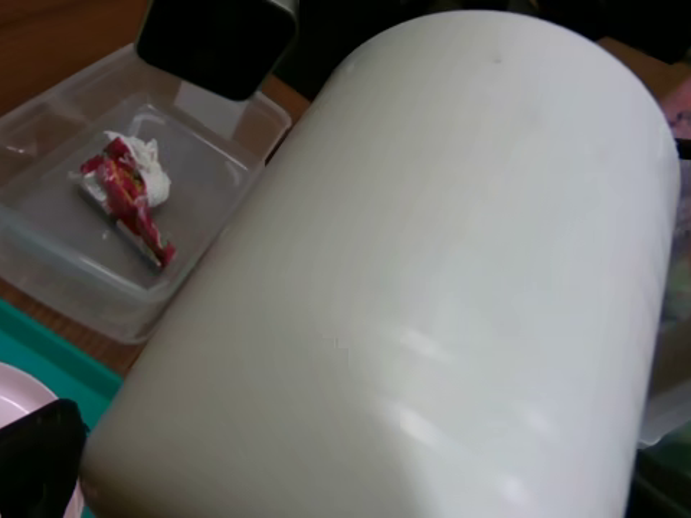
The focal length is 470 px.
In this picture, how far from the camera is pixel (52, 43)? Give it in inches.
Somewhere near 22 inches.
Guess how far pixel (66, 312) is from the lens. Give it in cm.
Approximately 39 centimeters.
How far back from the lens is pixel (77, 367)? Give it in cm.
Maybe 36 centimeters.
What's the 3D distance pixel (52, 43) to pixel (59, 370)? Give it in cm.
They're about 44 centimeters apart.
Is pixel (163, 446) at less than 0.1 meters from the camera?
yep
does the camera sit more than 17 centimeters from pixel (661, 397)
yep
